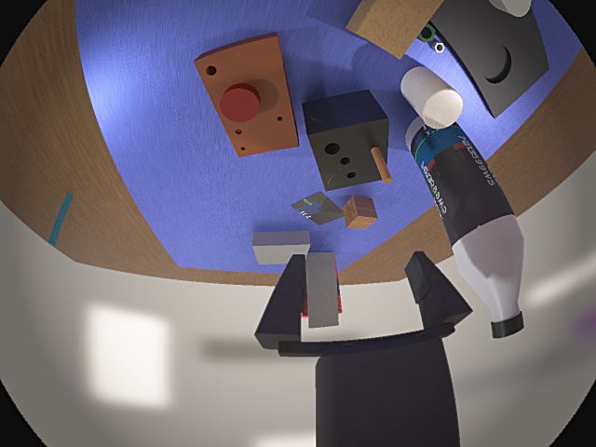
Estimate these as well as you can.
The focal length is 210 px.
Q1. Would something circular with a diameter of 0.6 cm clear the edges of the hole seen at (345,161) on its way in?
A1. yes

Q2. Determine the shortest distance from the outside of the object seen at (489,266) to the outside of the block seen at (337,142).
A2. about 4.1 cm

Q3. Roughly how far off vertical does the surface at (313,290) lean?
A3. about 11 degrees

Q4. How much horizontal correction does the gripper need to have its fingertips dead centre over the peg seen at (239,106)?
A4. about 8.6 cm

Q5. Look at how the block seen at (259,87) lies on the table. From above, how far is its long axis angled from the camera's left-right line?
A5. about 82 degrees

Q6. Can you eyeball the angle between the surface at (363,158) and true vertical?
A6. about 90 degrees

